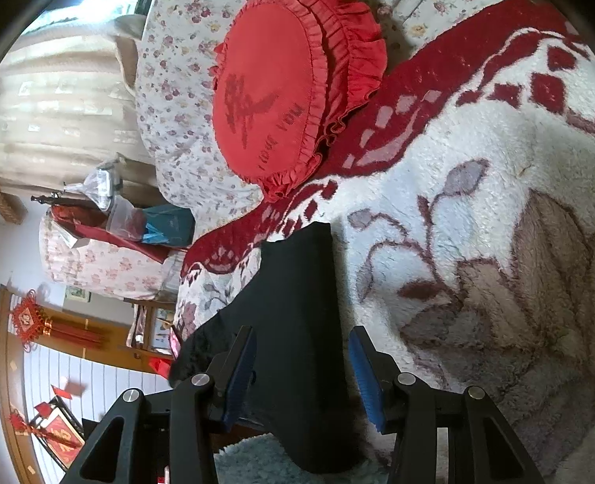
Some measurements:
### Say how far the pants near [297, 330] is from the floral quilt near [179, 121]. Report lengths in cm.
About 68.3cm.

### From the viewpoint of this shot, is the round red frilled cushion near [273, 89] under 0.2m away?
No

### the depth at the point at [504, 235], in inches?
I'd estimate 3.1in.

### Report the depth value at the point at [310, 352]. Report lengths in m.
Estimated at 0.155m.

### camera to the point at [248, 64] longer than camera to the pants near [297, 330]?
Yes

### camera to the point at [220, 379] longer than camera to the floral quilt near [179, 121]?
No

